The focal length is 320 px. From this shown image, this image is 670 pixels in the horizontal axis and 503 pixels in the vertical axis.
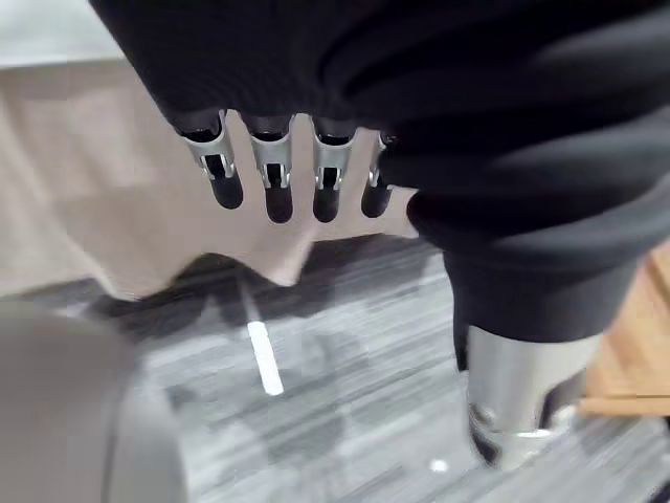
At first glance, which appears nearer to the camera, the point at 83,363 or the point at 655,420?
the point at 83,363

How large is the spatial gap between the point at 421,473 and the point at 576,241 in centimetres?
63.1

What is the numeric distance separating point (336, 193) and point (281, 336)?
0.443m

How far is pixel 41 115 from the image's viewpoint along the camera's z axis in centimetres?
14.2

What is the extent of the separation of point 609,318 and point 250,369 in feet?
1.736

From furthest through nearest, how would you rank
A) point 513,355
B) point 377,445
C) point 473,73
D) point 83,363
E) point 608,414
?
1. point 608,414
2. point 377,445
3. point 83,363
4. point 513,355
5. point 473,73

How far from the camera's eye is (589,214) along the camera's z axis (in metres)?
0.049

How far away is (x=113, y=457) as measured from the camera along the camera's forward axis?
0.409 metres

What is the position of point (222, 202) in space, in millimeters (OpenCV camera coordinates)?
(-57, -28, 149)

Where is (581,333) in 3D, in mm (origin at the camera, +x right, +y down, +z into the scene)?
(47, 14, 63)

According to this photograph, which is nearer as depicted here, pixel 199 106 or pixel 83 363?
pixel 199 106

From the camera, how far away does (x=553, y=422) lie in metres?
0.078

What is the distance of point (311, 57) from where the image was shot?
0.193 ft

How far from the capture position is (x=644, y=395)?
0.680 metres

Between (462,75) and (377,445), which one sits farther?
(377,445)

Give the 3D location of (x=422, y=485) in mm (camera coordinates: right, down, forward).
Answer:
(136, 385, 546)

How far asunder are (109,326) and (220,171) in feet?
1.497

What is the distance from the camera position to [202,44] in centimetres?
6.0

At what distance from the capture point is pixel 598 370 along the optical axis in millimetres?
764

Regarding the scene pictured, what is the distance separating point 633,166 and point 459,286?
0.038 meters

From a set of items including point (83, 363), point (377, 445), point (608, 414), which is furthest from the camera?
point (608, 414)

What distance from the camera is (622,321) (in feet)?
2.276

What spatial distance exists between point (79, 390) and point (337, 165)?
1.624 feet
